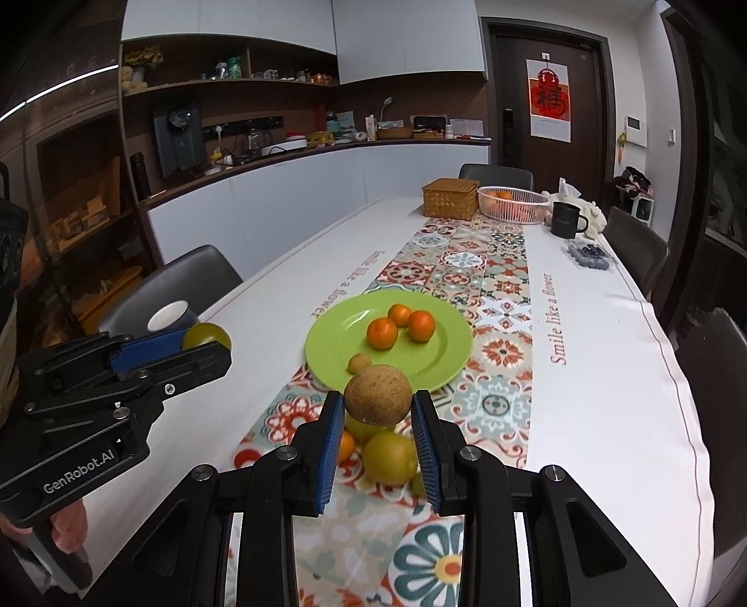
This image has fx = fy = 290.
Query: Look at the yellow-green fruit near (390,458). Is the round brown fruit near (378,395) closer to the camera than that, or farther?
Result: closer
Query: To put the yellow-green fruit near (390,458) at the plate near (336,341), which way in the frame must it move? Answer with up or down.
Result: up
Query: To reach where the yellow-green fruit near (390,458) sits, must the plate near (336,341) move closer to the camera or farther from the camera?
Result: closer
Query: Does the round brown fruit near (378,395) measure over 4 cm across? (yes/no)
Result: no
